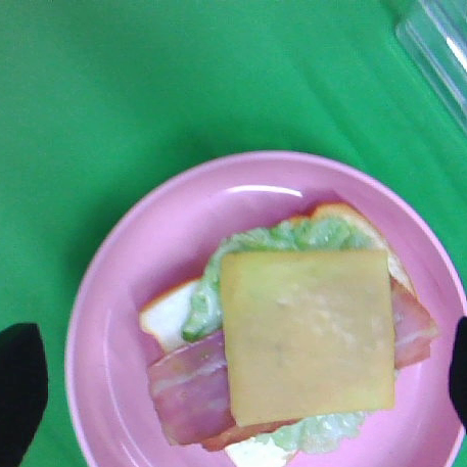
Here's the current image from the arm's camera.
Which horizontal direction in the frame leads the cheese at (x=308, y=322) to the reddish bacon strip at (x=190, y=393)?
left
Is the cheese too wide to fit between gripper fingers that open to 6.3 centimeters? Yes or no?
Yes
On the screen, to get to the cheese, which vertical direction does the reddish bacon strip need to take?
up
